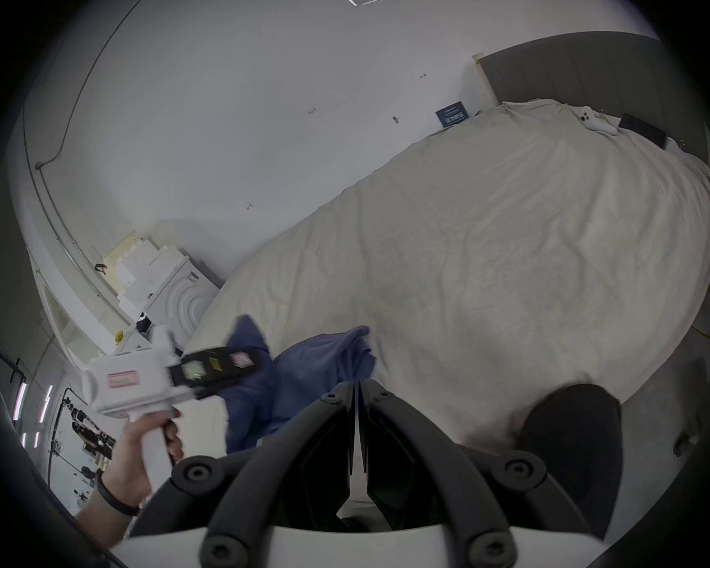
- between the spot at pixel (242, 224) and the spot at pixel (428, 325) which is further from camera
- The spot at pixel (242, 224).
- Can you tell how much farther the camera is from the spot at pixel (296, 188) than from the spot at pixel (369, 116) in cm?
- Roughly 23.5 cm.
- So how far away from us is the spot at pixel (457, 410) in this picture in cm?
- Roughly 18.2 cm.
- What is the depth value of the spot at pixel (279, 318) in cm?
- Roughly 50.9 cm.
- If I'm looking through this camera, how far away is the spot at pixel (325, 150) in cm?
- Roughly 105.8 cm.
